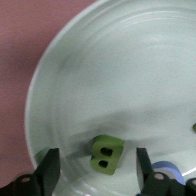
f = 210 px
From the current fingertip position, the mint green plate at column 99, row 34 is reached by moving zero centimetres to the right, ten centimetres up and one centimetre back.
